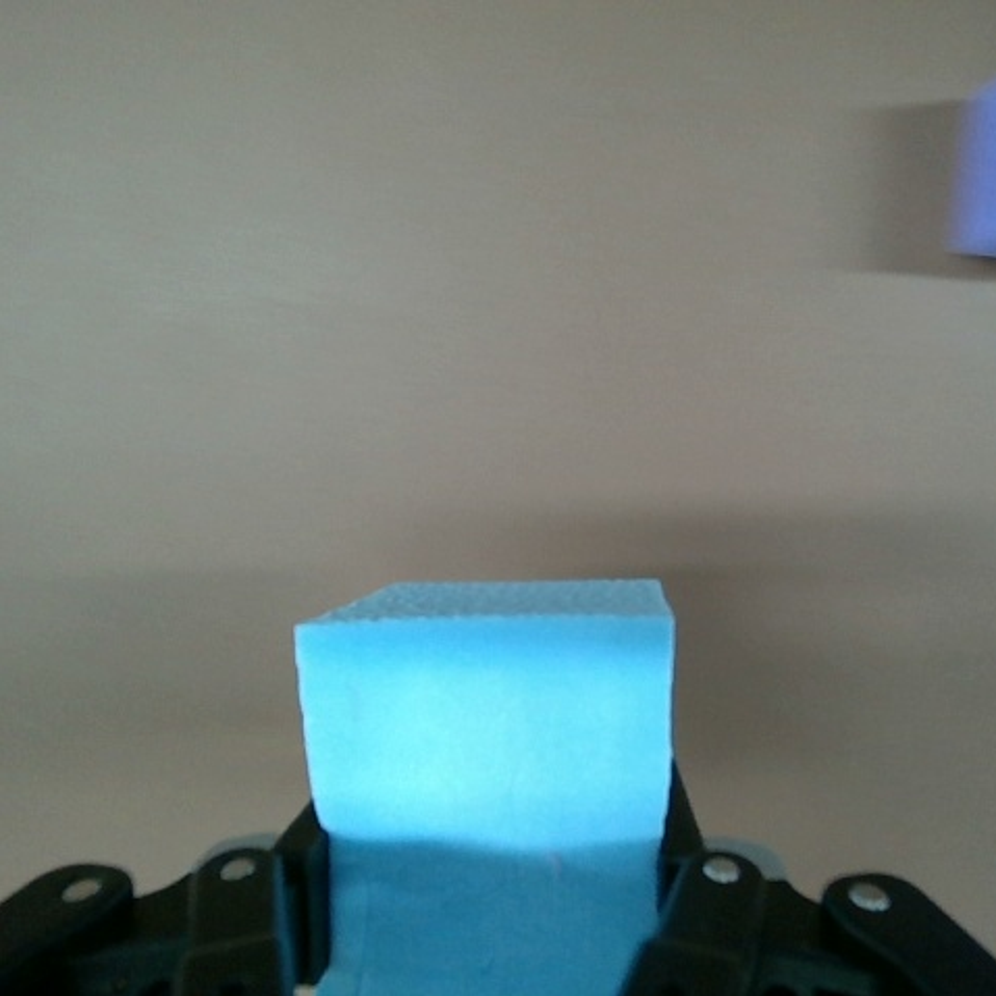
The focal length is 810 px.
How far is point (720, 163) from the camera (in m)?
0.310
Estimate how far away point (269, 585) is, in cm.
32.0
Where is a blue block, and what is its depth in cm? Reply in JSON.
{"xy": [489, 718], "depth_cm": 11.9}
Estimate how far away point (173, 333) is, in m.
0.306
